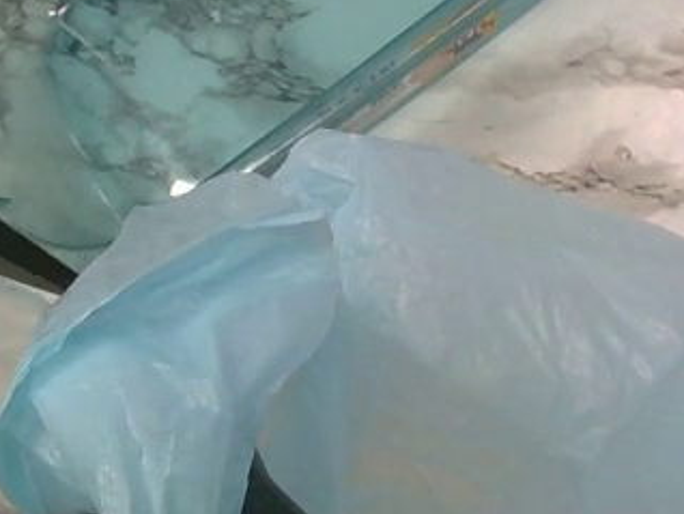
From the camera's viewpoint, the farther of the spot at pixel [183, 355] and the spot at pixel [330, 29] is the spot at pixel [330, 29].
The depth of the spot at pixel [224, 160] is four hundred forty-seven millimetres.
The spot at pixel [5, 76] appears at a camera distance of five hundred six millimetres.
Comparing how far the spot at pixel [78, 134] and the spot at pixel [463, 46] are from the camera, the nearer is the spot at pixel [463, 46].
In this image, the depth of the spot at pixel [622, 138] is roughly three hundred ninety-one millimetres.
